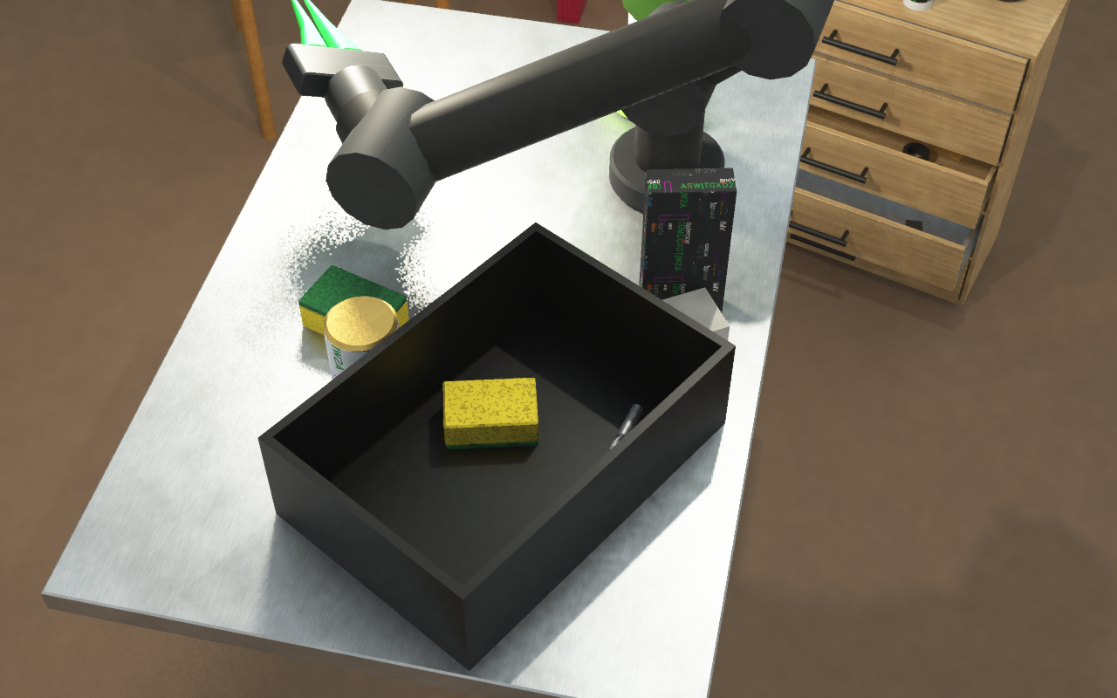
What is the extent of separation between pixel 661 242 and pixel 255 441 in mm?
461

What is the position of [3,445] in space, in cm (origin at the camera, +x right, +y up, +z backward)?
(-94.4, -16.4, -254.4)

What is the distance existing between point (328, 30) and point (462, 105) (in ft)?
0.899

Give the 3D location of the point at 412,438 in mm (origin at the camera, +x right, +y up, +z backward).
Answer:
(-148, -91, -1515)

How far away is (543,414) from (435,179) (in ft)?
0.891

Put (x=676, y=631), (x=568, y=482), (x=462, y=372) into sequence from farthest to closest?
(x=462, y=372)
(x=568, y=482)
(x=676, y=631)

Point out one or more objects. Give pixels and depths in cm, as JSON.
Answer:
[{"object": "box", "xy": [687, 231], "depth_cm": 152.5}]

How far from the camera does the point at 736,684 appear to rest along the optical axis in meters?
2.246

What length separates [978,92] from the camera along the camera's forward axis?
95.29 inches

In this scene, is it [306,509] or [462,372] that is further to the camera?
[462,372]

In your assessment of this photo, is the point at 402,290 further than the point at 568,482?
Yes

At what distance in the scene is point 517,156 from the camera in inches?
71.02

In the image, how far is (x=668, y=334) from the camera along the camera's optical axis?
1492 millimetres

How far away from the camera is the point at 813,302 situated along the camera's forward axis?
2768 millimetres

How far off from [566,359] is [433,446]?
0.179m

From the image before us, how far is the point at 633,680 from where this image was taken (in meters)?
1.337

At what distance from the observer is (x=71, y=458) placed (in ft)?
8.287

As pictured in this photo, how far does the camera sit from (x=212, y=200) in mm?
2948
